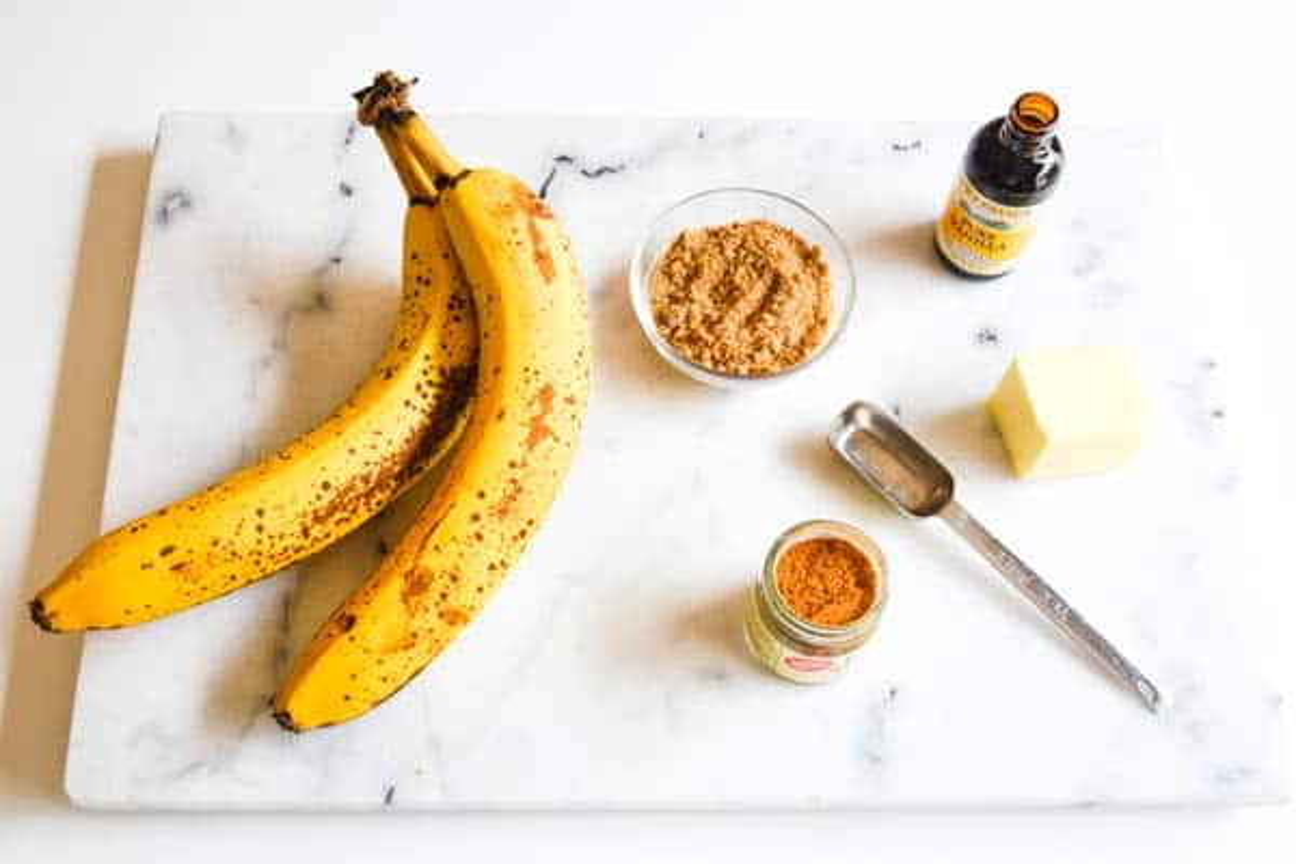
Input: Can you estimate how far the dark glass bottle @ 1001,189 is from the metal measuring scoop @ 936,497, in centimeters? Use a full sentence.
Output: From the metal measuring scoop @ 936,497 to the dark glass bottle @ 1001,189 it is 9.7 centimeters.
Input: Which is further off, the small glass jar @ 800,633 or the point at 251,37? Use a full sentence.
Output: Of the pair the small glass jar @ 800,633 and the point at 251,37, the one farther out is the point at 251,37.
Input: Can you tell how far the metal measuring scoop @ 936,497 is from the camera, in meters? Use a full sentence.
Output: The z-distance from the camera to the metal measuring scoop @ 936,497 is 0.672 meters.
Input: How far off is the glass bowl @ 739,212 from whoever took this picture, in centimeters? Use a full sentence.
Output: The camera is separated from the glass bowl @ 739,212 by 70.9 centimeters.
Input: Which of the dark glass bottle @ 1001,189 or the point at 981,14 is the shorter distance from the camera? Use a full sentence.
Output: Of the dark glass bottle @ 1001,189 and the point at 981,14, nearest the camera position is the dark glass bottle @ 1001,189.
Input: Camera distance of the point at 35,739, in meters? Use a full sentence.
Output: The point at 35,739 lies at roughly 0.657 meters from the camera.
